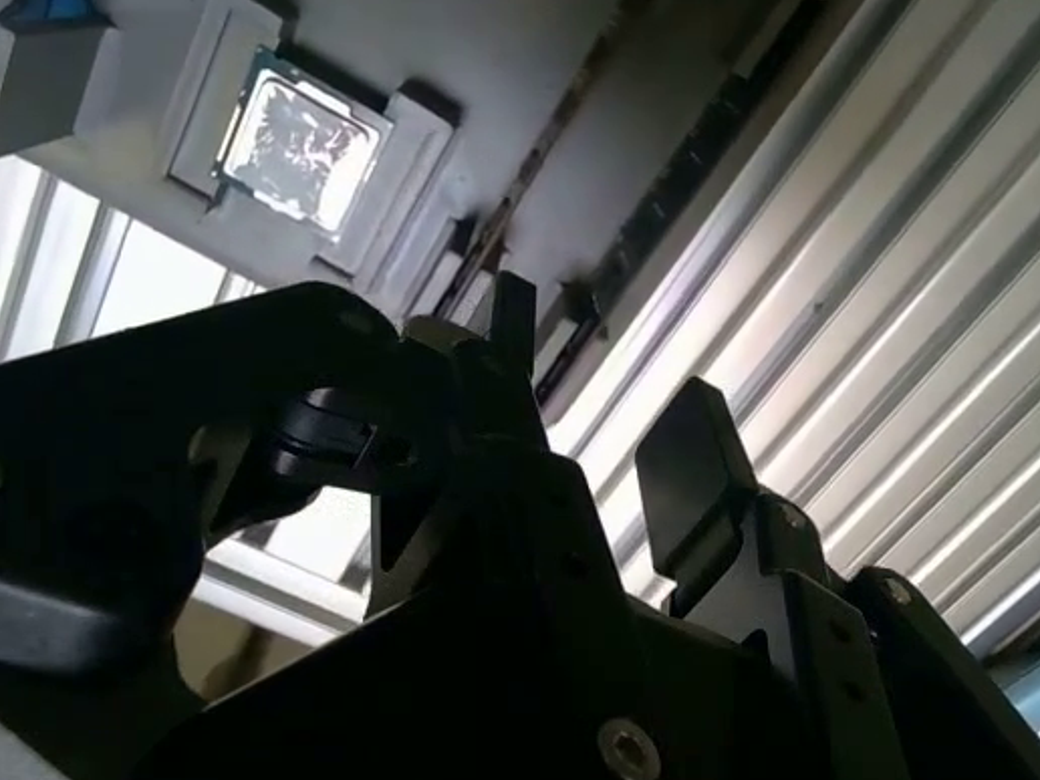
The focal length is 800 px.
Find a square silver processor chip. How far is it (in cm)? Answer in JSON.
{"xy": [301, 148], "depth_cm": 20.5}
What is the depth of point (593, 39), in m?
0.202
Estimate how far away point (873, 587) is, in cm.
11.0
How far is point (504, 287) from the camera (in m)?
0.136
